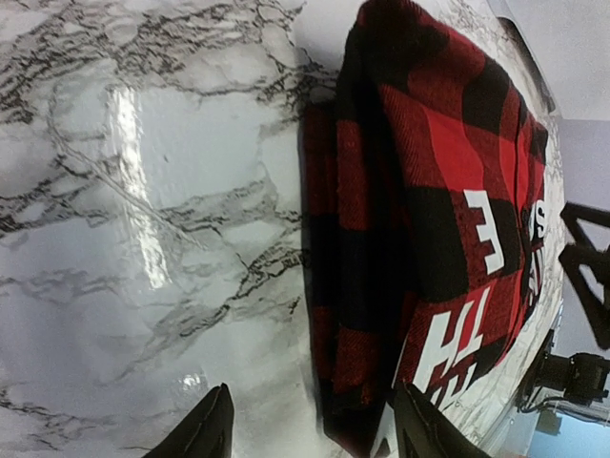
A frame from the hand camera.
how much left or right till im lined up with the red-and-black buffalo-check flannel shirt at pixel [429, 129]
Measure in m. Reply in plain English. Roughly 0.044 m to the right.
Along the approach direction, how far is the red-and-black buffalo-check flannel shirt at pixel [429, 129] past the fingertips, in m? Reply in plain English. Estimated 0.058 m.
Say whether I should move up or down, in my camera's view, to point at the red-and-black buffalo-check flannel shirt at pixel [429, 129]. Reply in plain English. It has to go up to point at the red-and-black buffalo-check flannel shirt at pixel [429, 129].
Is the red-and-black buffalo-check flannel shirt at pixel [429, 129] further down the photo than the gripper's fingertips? No.
